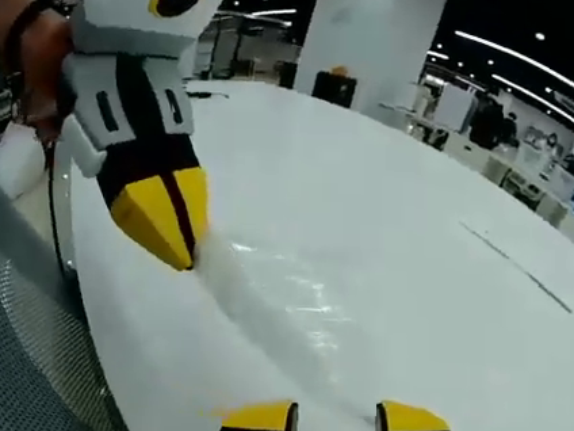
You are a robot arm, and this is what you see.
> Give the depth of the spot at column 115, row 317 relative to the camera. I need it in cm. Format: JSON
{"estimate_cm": 19.3}
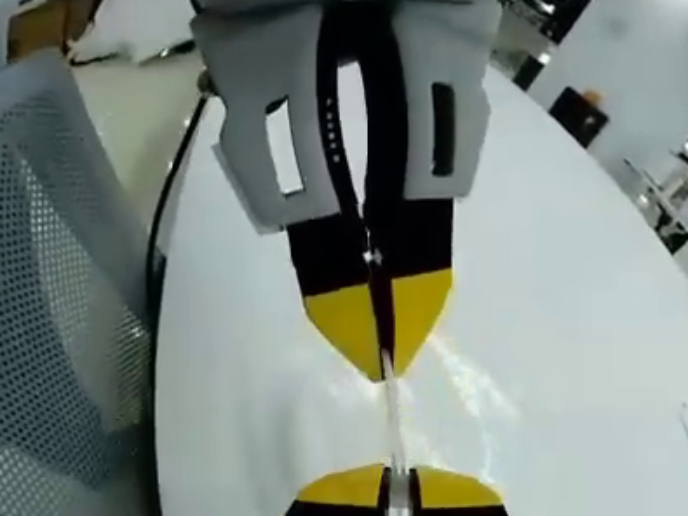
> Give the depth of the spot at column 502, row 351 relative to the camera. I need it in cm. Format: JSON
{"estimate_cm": 27.7}
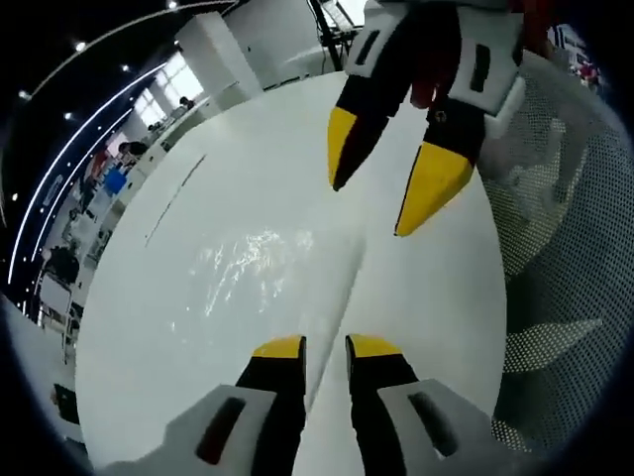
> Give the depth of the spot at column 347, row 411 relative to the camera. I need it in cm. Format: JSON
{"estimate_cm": 11.3}
